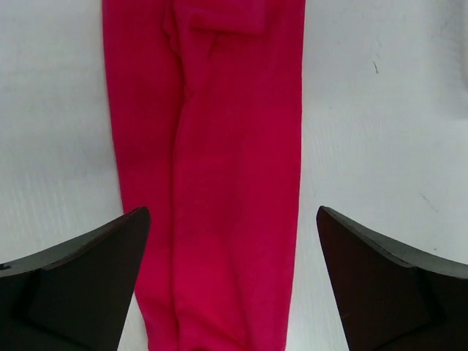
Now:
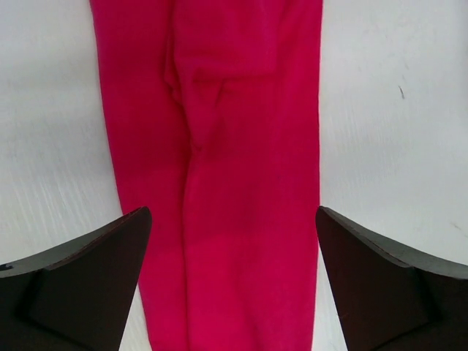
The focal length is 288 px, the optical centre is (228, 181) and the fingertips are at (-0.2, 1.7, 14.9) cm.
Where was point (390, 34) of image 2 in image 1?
[366, 14]
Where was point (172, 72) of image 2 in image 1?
[171, 18]
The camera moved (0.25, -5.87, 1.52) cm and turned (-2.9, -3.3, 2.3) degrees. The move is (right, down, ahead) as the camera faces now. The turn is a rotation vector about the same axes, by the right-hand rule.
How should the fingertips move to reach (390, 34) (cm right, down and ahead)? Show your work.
Match in image 1: (366, 14)
Lens distortion: small
Corrected for the turn = (366, 14) rotated by (2.9, 3.3, -2.3) degrees = (384, -18)
Parallax in y = -18 − 34 = -52 px
Pixels from centre = -18 − 181 = -199 px
Depth = (focal length × move down − pixels from centre × move ahead) / parallax = (288 × (-5.87) − (-199) × 1.52) / (-52) = (-1690.56 − (-302.48)) / (-52) = -1388.08 / (-52) = 26.7 cm
Right of the camera ≈ 15.6 cm
Down from the camera ≈ -14.0 cm
From the fingertips = (right, down, depth) − fingertips = (15.6, -14.0, 26.7) − (-0.2, 1.7, 14.9) = (15.8, -15.7, 11.8) cm
Would the fingertips close on that exact spot? no
